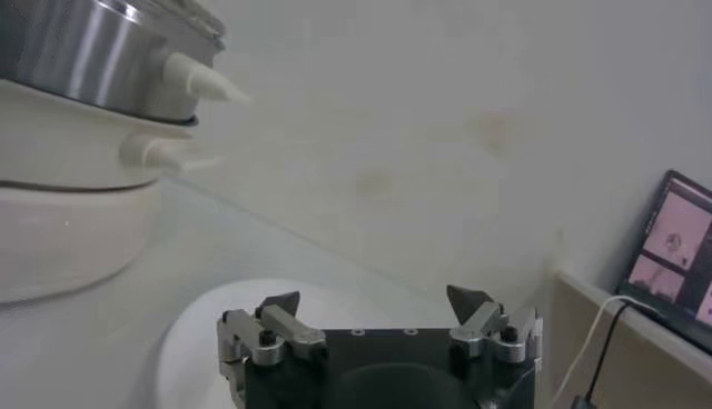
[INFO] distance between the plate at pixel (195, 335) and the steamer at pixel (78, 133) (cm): 15.3
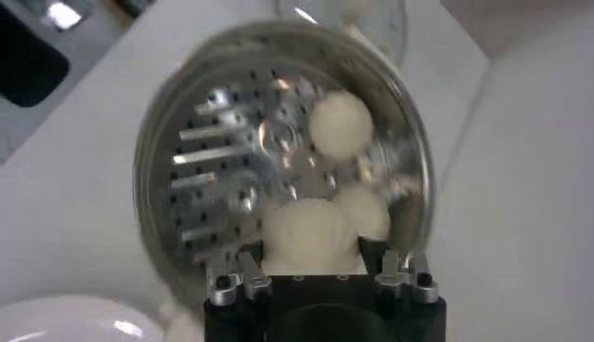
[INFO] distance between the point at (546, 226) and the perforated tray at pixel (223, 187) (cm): 42.6
